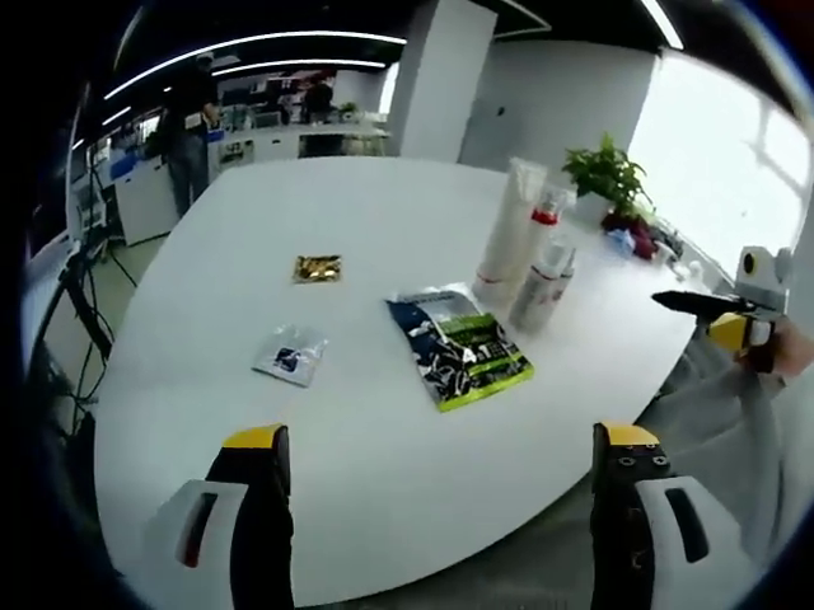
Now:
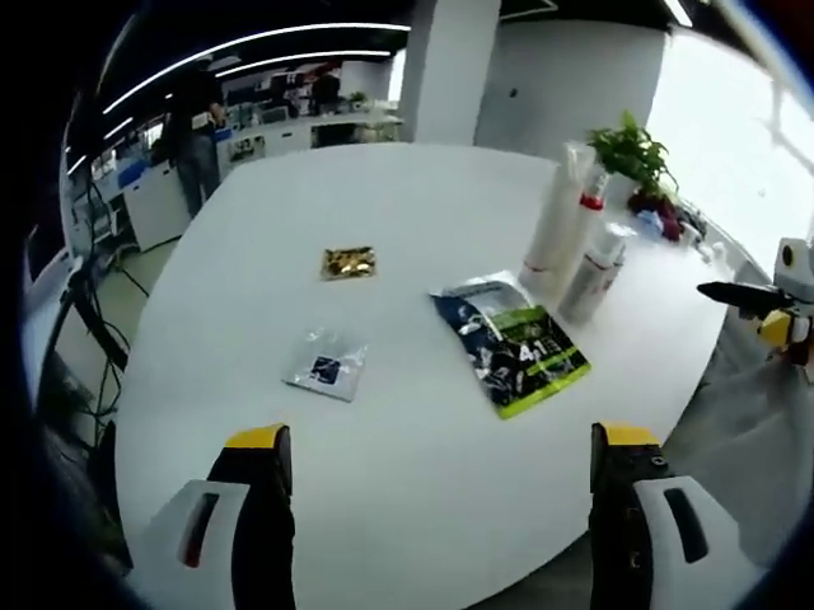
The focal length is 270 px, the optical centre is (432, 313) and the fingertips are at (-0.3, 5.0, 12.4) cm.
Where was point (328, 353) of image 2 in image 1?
[291, 345]
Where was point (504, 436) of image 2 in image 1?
[443, 428]
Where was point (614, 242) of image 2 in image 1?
[561, 253]
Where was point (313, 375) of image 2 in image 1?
[276, 363]
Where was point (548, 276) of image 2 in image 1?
[501, 287]
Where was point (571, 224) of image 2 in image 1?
[523, 238]
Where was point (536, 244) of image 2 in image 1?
[488, 257]
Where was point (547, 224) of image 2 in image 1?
[499, 238]
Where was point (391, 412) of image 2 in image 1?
[341, 399]
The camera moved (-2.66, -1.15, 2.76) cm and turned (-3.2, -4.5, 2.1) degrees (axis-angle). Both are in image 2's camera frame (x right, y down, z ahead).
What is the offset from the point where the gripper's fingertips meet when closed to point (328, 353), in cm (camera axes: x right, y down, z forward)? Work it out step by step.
Same point in image 1: (291, 345)
Lens distortion: too large to triangulate
Estimated depth ≈ 22.0 cm
Right of the camera ≈ -9.0 cm
Down from the camera ≈ 3.5 cm
Offset = (right, down, depth) − fingertips = (-9.0, 3.5, 22.0) − (-0.3, 5.0, 12.4) = (-8.7, -1.5, 9.6) cm
Would the fingertips close on that exact spot? no
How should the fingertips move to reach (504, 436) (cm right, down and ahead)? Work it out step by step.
Same point in image 1: (443, 428)
Lens distortion: too large to triangulate
Estimated depth ≈ 18.6 cm
Right of the camera ≈ 5.5 cm
Down from the camera ≈ 9.4 cm
Offset = (right, down, depth) − fingertips = (5.5, 9.4, 18.6) − (-0.3, 5.0, 12.4) = (5.8, 4.4, 6.2) cm
Would the fingertips close on that exact spot? no
